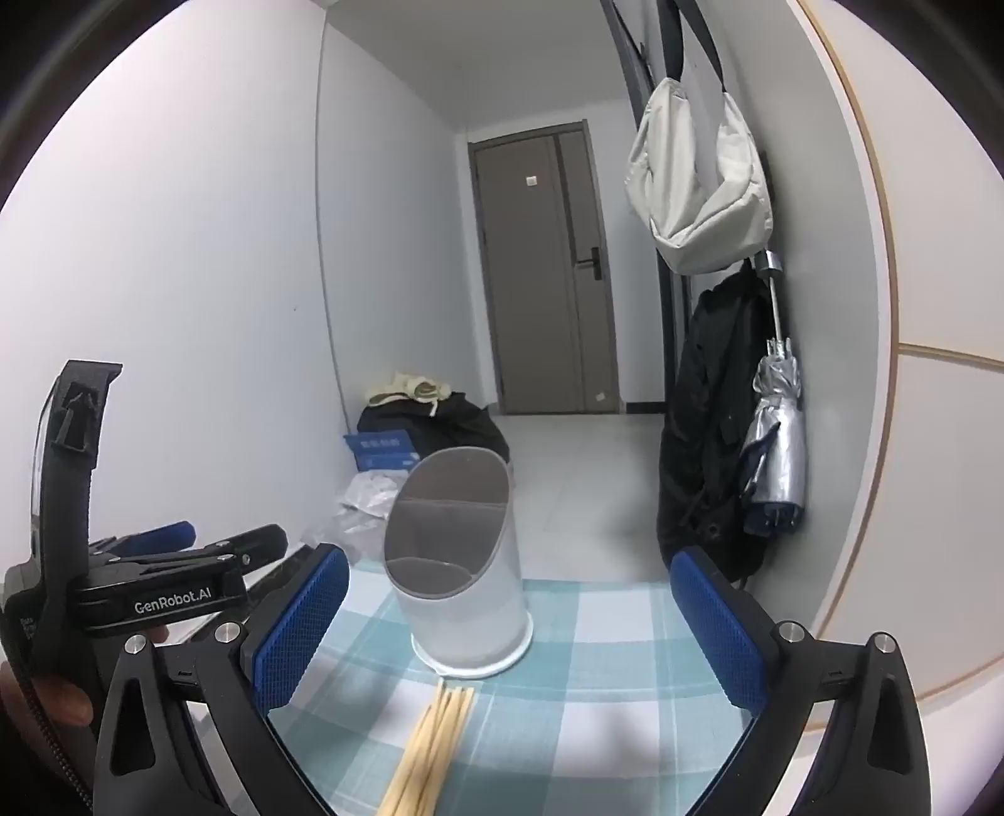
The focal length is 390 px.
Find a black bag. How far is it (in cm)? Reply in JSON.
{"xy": [458, 423], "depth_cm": 141.6}
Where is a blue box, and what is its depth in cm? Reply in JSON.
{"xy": [384, 449], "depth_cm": 137.0}
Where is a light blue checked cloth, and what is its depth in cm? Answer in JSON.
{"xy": [615, 715], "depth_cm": 23.2}
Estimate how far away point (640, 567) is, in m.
1.012
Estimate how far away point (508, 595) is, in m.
0.287
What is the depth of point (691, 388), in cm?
43.2
